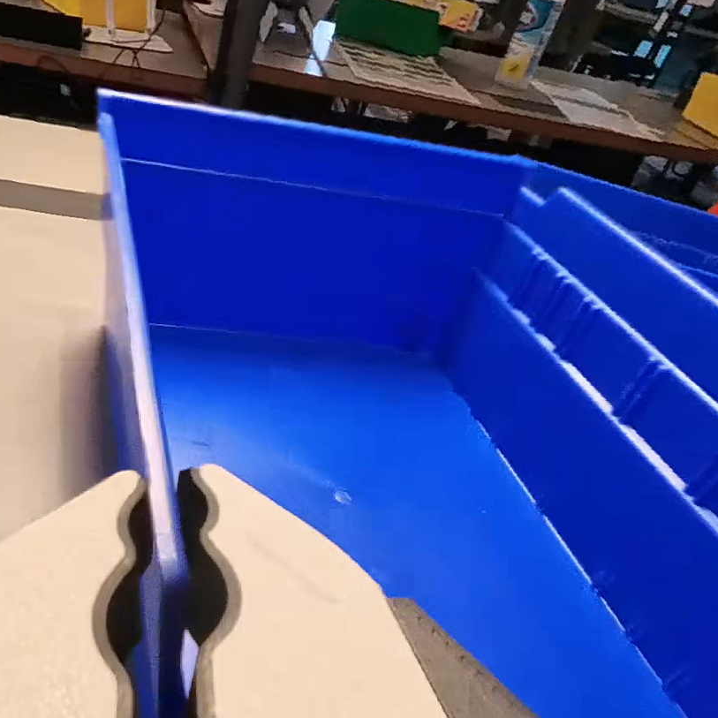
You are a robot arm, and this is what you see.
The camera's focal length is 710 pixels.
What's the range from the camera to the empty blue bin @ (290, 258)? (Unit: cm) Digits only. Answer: 37.9
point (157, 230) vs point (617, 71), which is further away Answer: point (617, 71)
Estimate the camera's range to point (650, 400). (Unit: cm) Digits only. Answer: 30.5
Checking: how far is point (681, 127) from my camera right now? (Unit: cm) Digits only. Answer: 227.7
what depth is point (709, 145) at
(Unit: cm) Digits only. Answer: 217.2
